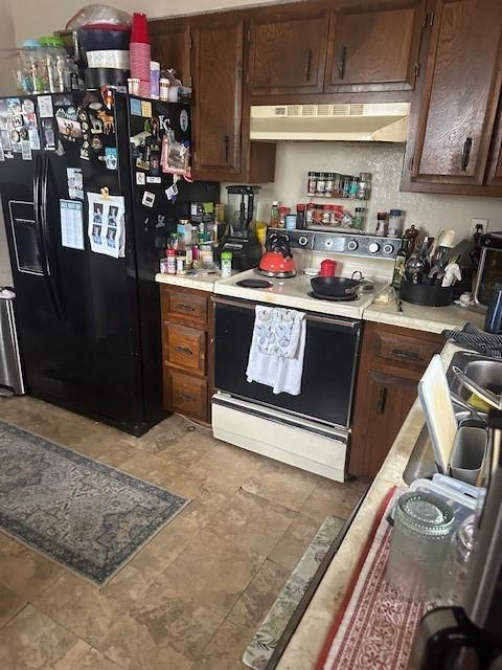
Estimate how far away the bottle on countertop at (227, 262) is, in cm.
260.5
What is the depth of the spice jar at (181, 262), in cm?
264.7
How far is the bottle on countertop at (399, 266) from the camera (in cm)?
243.2
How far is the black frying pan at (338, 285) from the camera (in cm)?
239.3
